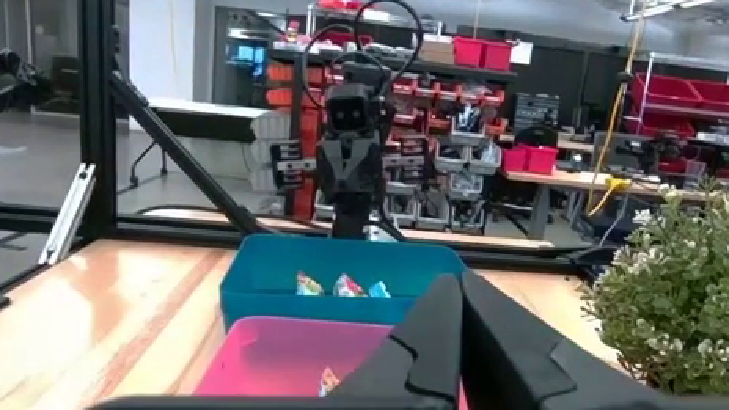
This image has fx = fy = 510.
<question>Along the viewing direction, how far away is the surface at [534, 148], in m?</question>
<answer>approximately 2.45 metres</answer>
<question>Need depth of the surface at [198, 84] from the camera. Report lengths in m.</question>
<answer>approximately 4.73 metres</answer>
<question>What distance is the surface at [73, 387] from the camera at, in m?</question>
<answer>approximately 0.42 metres</answer>
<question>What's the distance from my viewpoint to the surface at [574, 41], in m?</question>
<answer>approximately 4.50 metres</answer>
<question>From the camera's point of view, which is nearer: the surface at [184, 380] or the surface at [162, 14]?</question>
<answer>the surface at [184, 380]</answer>
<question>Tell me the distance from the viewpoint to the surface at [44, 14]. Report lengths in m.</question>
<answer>approximately 4.09 metres</answer>
